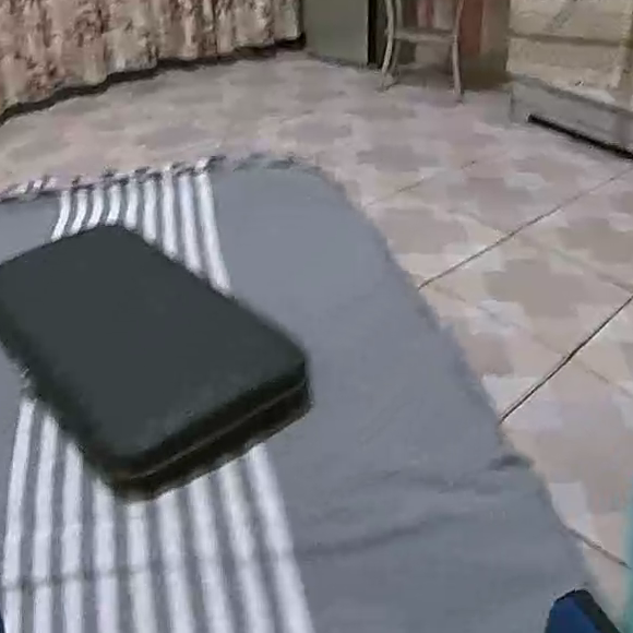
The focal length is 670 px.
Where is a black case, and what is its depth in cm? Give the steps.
Pixel: (145, 357)
Opposite edges: (48, 408), (223, 292)
Size in the image = √((223 − 48)² + (408 − 292)²) = 210 px
Physical size ≈ 7.9 cm
Depth = focal length × physical size ÷ size in the image = 670 × 7.9 ÷ 210 = 25.2 cm
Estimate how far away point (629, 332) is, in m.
1.059
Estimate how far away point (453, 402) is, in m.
0.232
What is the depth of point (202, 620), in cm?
17.0
